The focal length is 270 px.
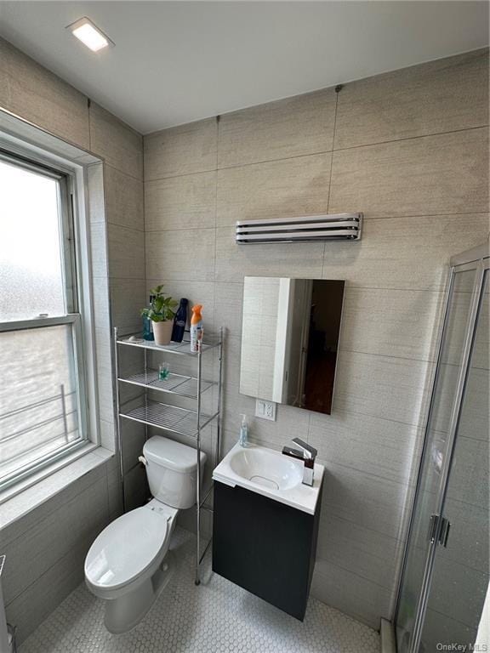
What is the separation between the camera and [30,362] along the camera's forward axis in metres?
1.37

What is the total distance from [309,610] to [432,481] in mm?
1073

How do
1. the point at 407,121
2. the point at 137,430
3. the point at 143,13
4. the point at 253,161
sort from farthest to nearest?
1. the point at 137,430
2. the point at 253,161
3. the point at 407,121
4. the point at 143,13

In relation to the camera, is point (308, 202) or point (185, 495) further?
point (185, 495)

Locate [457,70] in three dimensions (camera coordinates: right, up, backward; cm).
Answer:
(77, 93, -96)

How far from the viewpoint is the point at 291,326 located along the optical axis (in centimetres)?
132

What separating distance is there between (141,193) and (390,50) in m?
1.34

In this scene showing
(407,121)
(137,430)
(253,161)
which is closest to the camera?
(407,121)

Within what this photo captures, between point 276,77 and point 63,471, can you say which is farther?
point 63,471

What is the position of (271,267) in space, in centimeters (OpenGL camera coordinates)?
(14, 30, -135)

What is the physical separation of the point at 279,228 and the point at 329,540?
1.61 meters

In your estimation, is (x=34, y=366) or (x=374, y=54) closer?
(x=374, y=54)

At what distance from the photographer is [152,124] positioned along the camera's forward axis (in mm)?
1473

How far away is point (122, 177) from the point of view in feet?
4.91

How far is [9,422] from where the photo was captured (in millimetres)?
1318

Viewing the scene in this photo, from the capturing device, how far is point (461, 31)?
87 cm

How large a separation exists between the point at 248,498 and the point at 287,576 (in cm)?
38

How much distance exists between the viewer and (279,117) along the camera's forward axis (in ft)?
4.10

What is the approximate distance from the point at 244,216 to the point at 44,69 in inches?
39.7

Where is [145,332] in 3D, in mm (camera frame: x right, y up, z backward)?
(-599, -33, -1590)

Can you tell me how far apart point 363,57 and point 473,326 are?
3.52 ft

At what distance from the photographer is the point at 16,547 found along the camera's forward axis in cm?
118

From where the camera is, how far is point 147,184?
5.28 ft
